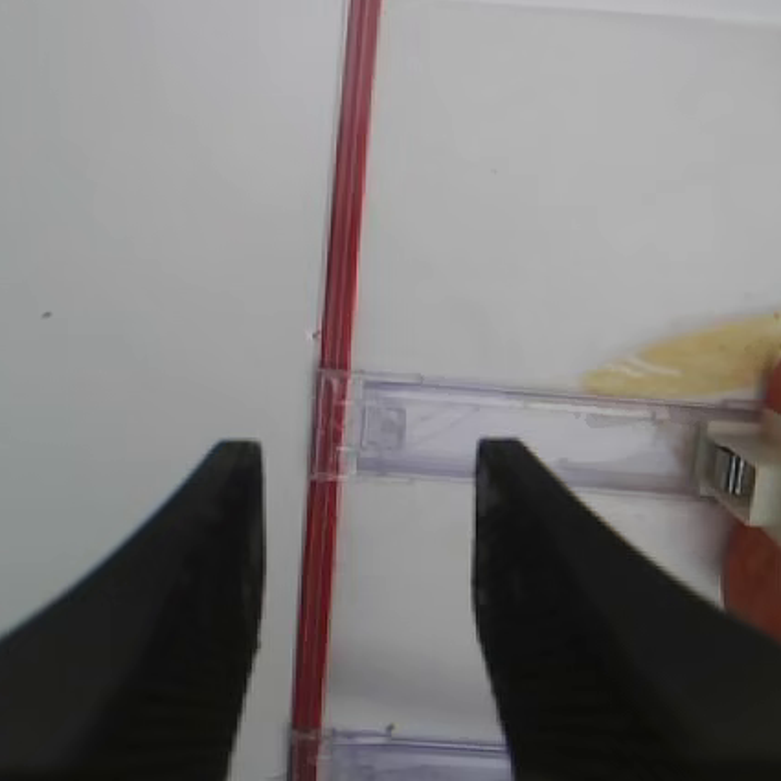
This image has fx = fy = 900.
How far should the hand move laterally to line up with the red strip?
Left 0.020 m.
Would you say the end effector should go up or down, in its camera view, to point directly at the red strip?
Down.
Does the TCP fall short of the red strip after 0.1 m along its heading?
Yes.
